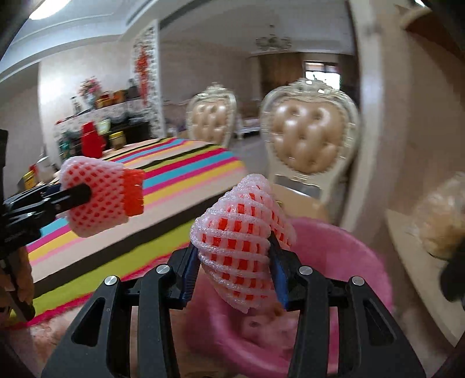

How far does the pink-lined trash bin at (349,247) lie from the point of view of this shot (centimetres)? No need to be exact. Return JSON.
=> {"result_cm": 23}
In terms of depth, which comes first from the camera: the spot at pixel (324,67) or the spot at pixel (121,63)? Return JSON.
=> {"result": "spot at pixel (121,63)"}
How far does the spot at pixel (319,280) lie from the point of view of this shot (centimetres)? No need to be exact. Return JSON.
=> {"result_cm": 7}
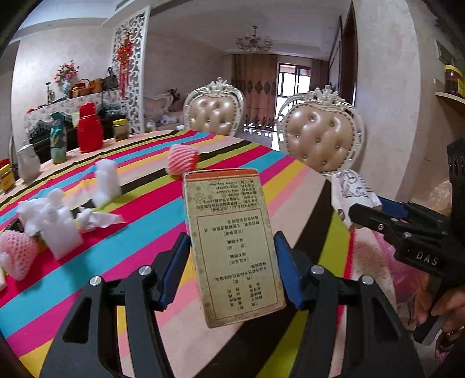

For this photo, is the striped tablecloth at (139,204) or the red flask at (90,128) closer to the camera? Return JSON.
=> {"result": "striped tablecloth"}
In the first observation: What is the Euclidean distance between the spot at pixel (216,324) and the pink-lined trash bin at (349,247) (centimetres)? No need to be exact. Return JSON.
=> {"result_cm": 22}
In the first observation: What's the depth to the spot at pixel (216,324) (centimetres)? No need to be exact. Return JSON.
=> {"result_cm": 13}
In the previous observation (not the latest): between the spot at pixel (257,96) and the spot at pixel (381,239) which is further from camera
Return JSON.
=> {"result": "spot at pixel (257,96)"}
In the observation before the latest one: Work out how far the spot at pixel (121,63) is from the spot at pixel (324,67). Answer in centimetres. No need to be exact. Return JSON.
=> {"result_cm": 495}
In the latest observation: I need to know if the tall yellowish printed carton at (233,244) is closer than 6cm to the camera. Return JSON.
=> {"result": false}
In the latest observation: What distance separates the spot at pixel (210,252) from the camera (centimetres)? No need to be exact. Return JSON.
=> {"result_cm": 10}
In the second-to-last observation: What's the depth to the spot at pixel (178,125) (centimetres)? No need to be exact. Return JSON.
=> {"result_cm": 301}
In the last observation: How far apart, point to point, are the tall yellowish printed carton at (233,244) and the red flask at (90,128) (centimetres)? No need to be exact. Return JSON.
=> {"result_cm": 88}
